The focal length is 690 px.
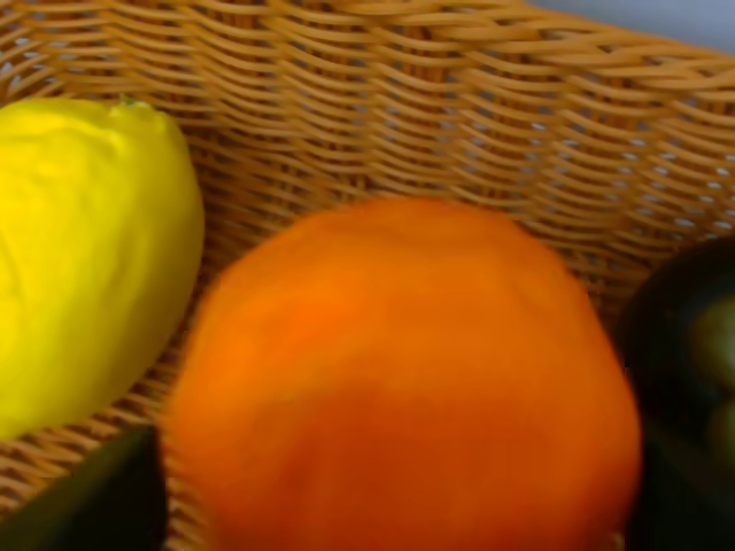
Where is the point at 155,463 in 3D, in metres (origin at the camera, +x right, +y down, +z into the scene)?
(-0.035, 0.030, 0.114)

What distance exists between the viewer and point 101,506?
0.311 ft

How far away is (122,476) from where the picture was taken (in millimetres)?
101

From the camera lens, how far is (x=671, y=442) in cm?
10.3

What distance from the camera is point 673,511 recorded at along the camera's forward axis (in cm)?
9.9

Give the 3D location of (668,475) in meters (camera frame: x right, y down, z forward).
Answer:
(0.043, 0.028, 0.099)

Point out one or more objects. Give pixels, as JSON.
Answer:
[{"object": "orange", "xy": [403, 378]}, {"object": "lemon", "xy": [82, 253]}, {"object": "mangosteen", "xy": [689, 355]}]

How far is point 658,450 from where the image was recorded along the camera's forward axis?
0.102m

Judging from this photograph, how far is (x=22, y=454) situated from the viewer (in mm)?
221

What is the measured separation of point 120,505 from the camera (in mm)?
101

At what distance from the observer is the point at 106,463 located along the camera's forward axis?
10.1 cm
